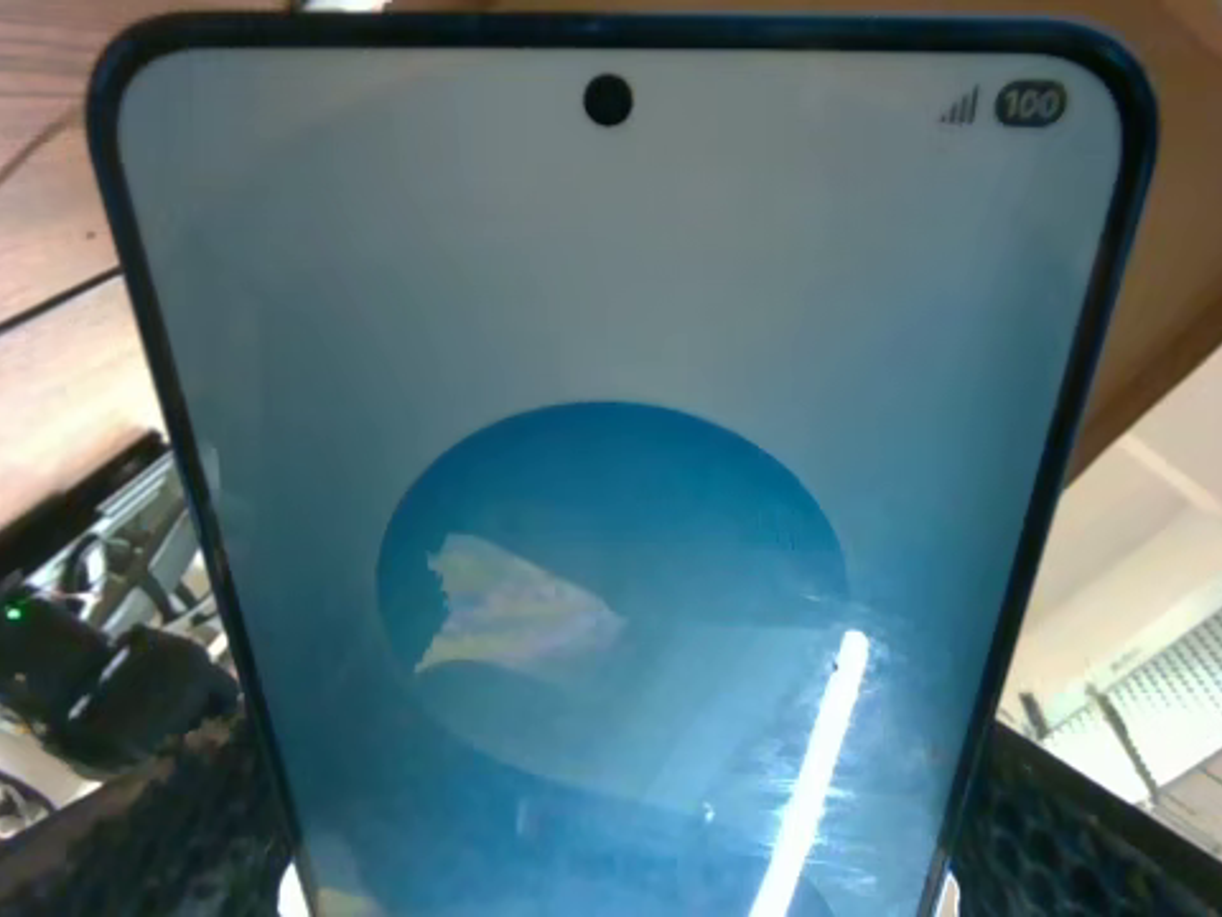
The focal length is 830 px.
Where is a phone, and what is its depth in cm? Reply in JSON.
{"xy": [622, 294], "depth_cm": 7.1}
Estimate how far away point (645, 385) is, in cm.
7.5
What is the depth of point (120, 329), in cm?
48.2
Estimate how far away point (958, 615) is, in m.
0.08
